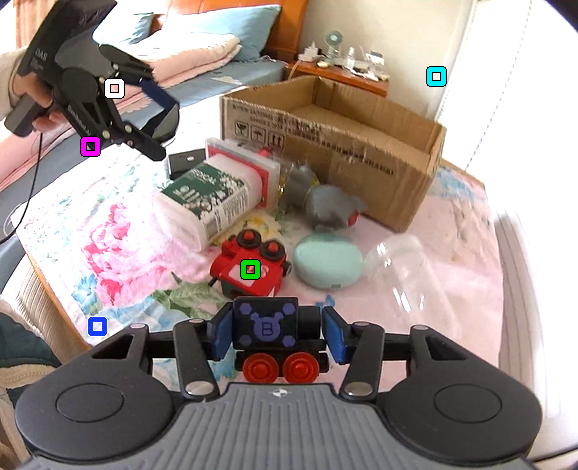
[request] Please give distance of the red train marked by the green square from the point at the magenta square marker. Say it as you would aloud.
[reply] Sixteen centimetres
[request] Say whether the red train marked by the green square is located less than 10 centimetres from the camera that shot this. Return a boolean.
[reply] False
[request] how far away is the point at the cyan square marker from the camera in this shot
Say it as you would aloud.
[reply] One hundred nine centimetres
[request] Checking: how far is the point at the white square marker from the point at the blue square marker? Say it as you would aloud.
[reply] Seventy-four centimetres
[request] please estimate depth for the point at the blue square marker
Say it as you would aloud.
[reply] Sixteen centimetres
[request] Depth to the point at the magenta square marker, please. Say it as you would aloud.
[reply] Sixteen centimetres
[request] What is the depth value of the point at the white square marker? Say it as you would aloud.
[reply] Fifty-seven centimetres
